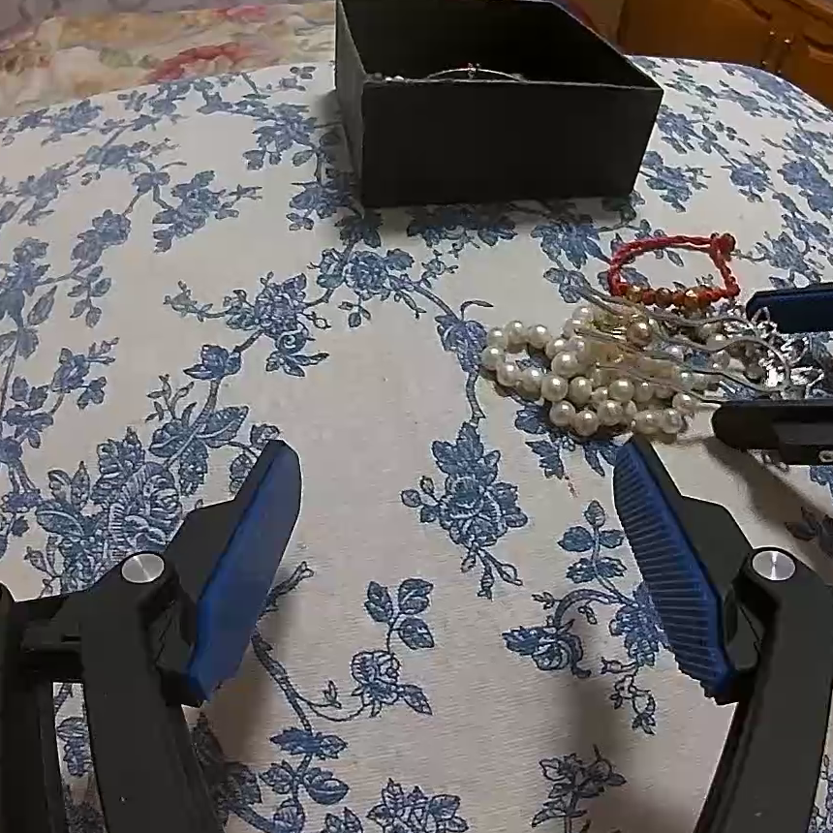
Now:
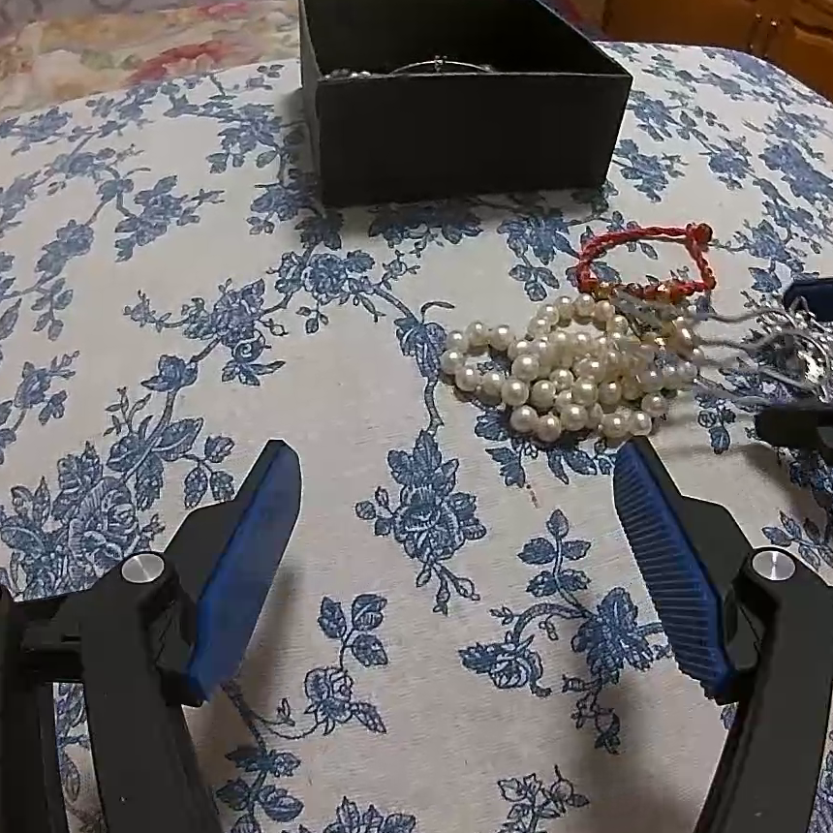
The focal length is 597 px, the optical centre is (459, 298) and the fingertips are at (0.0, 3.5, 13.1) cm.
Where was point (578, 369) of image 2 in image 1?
[613, 367]
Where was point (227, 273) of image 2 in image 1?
[267, 267]
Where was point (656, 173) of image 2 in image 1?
[680, 185]
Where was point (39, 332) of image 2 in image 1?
[76, 319]
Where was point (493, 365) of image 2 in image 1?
[531, 362]
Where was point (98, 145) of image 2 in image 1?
[132, 138]
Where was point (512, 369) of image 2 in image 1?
[551, 366]
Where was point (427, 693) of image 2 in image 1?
[470, 677]
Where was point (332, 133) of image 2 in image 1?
[371, 134]
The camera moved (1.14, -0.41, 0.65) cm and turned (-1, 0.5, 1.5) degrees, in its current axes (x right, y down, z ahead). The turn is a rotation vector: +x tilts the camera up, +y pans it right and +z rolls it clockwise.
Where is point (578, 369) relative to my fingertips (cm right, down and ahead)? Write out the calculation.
Match in image 1: (613, 367)
Lens distortion: too large to triangulate
Estimated depth ≈ 17.9 cm
Right of the camera = (x - centre x) · depth / focal length = (578 - 459) · 17.9 / 597 = 3.6 cm
Down from the camera = (y - centre y) · depth / focal length = (369 - 298) · 17.9 / 597 = 2.1 cm
From the fingertips = (right, down, depth) - fingertips = (3.6, 2.1, 17.9) - (0.0, 3.5, 13.1) = (3.6, -1.4, 4.8) cm
Would closing now pinch that exact spot? no
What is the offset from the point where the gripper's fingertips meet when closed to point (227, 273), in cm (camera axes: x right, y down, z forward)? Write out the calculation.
Match in image 1: (267, 267)
Lens distortion: too large to triangulate
Estimated depth ≈ 20.5 cm
Right of the camera ≈ -8.4 cm
Down from the camera ≈ -0.9 cm
From the fingertips = (right, down, depth) - fingertips = (-8.4, -0.9, 20.5) - (0.0, 3.5, 13.1) = (-8.4, -4.4, 7.4) cm
Would closing now pinch that exact spot? no
